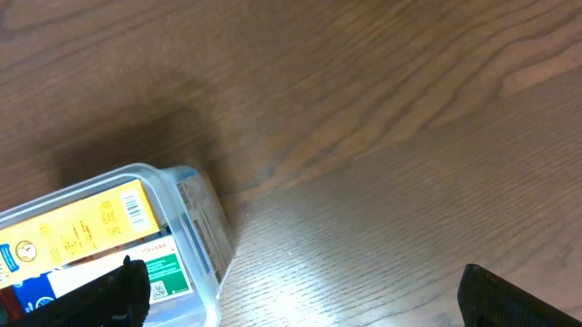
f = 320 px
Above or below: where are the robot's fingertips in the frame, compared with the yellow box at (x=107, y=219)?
The robot's fingertips appear below the yellow box at (x=107, y=219) in the frame.
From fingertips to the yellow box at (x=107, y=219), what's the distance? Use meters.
0.19 meters, roughly.
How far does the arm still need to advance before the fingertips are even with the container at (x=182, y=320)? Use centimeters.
Close to 11 centimeters.
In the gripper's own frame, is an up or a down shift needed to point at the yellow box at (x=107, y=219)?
It's down in the gripper's frame.
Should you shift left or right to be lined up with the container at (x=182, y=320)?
The container at (x=182, y=320)? left.
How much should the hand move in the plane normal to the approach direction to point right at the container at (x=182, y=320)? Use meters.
It's 0.10 meters left and 0.14 meters down.
